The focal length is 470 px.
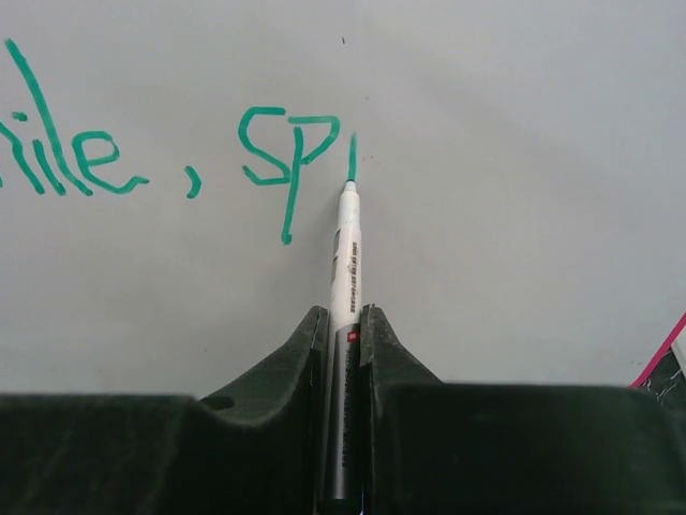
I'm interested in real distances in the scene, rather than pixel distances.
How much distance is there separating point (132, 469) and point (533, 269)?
22.6cm

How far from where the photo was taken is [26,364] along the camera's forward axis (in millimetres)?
246

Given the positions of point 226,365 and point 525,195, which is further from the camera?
point 226,365

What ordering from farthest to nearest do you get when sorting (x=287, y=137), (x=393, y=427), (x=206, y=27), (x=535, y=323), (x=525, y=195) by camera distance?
(x=535, y=323) → (x=525, y=195) → (x=287, y=137) → (x=206, y=27) → (x=393, y=427)

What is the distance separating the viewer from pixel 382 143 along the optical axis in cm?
18.0

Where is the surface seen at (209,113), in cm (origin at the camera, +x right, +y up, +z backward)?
(-4.7, 5.1, -16.9)

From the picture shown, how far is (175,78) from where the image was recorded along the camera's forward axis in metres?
0.160

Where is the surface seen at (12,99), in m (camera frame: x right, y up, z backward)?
(-0.111, 0.053, -0.162)

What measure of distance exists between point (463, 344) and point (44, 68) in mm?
227

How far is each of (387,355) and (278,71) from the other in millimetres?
109

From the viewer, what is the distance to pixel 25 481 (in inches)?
1.20

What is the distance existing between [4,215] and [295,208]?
0.114 meters

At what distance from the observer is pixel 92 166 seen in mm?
179

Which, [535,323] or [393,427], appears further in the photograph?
[535,323]

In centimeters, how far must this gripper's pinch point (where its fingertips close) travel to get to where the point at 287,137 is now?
7.3

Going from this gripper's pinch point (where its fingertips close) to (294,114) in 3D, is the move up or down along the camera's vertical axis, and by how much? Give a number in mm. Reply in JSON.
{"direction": "up", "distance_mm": 71}

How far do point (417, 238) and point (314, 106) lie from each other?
0.076 m

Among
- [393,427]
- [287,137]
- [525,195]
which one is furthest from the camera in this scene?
[525,195]

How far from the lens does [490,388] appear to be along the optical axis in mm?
33

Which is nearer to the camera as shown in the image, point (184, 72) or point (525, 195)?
point (184, 72)

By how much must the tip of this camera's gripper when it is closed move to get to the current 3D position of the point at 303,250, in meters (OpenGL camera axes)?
(-0.018, 0.022, -0.062)

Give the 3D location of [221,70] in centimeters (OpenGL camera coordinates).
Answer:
(-4.1, 6.3, -15.9)

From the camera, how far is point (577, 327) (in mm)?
261

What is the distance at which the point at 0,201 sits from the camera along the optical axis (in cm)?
18.6

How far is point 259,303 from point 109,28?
128mm

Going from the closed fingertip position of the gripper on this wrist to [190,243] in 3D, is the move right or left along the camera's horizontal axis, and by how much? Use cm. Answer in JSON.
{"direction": "left", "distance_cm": 6.7}

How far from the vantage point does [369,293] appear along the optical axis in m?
0.230
